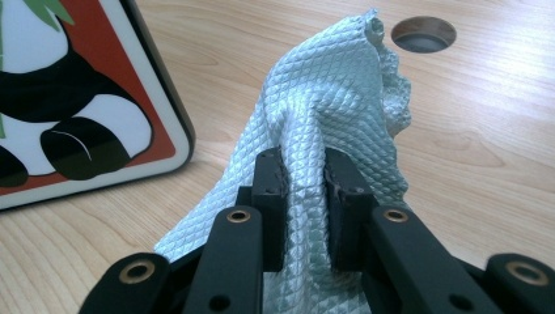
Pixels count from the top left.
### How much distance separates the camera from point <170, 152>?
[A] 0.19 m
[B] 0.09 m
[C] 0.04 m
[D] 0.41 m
A

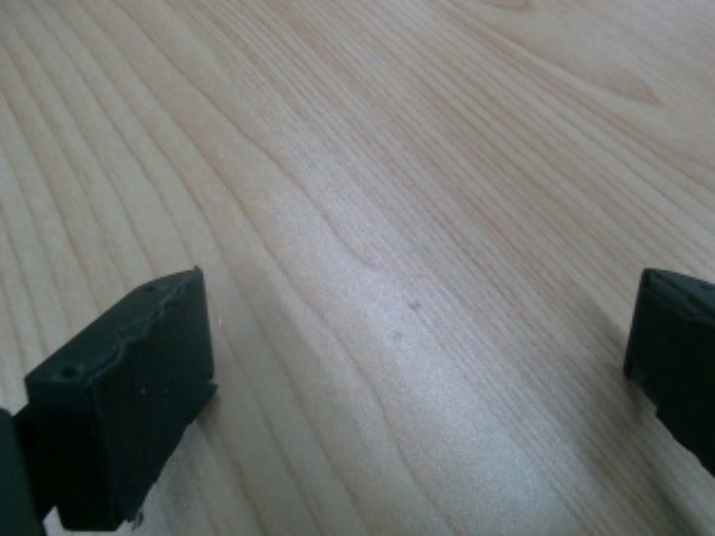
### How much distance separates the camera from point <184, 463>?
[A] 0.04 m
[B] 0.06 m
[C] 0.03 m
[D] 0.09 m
D

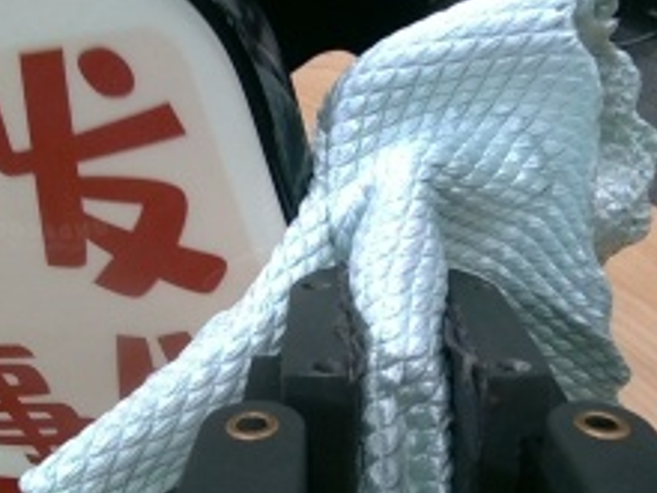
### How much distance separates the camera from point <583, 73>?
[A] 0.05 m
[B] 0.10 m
B

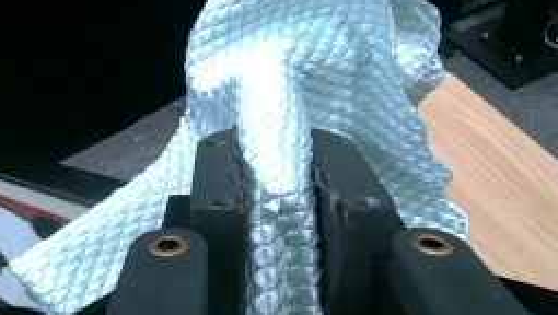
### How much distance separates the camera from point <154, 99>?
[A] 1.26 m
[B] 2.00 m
A

